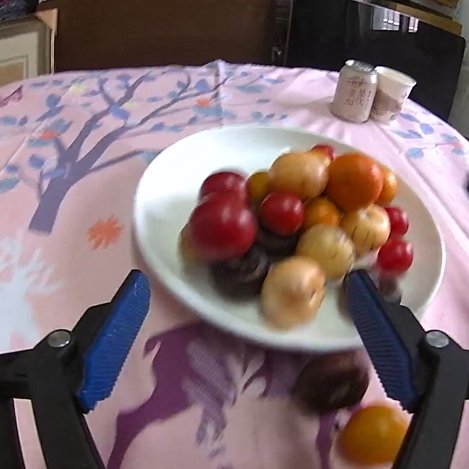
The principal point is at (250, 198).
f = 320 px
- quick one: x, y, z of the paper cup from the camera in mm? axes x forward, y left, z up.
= (458, -239, 173)
